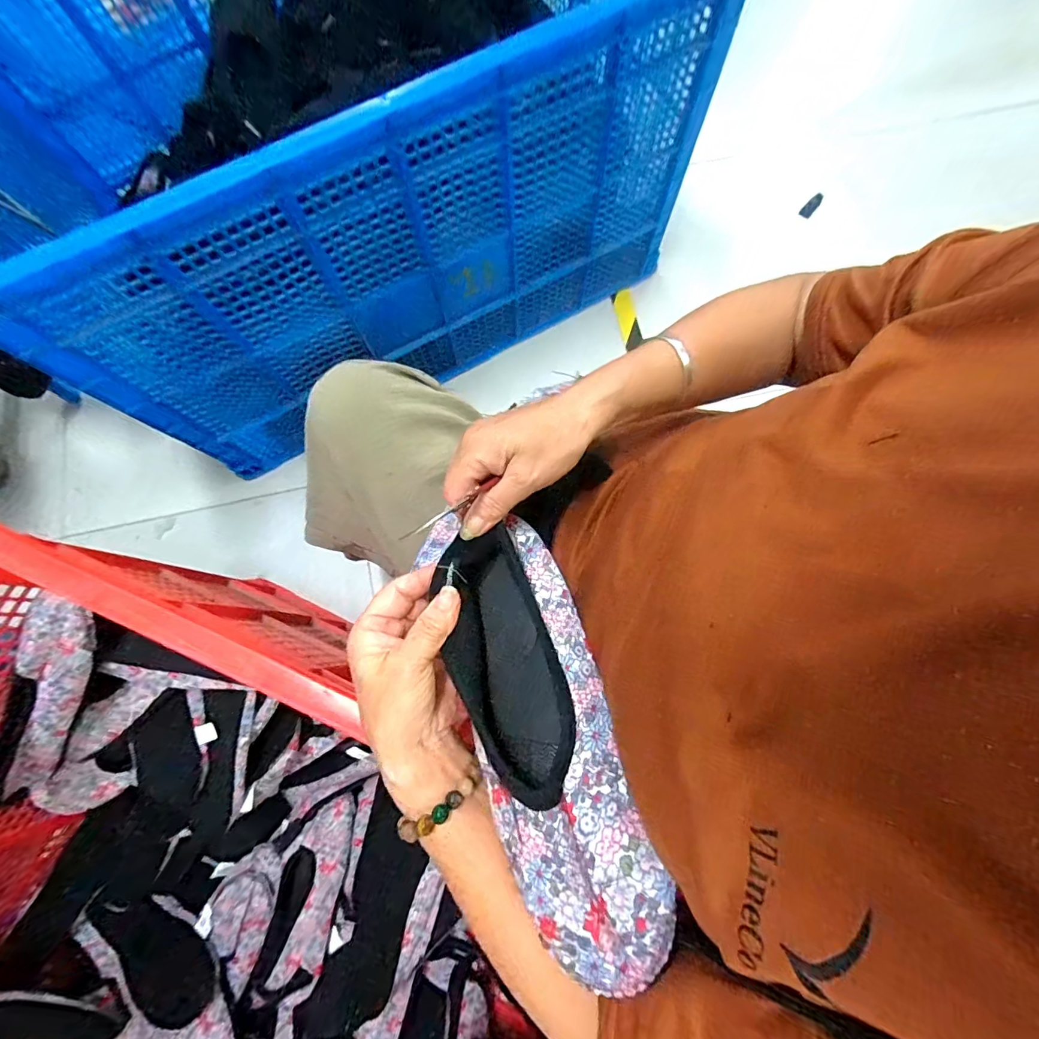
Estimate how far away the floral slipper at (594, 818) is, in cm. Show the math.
Edges: (452, 511), (625, 998)
Real size across the view ≈ 29.4 cm
Size in the image = √((625 − 452)² + (998 − 511)²) = 517 px
Focal length ≈ 470 px
Depth = focal length × real size / size in the image = 470 × 29.4 / 517 = 26.7 cm
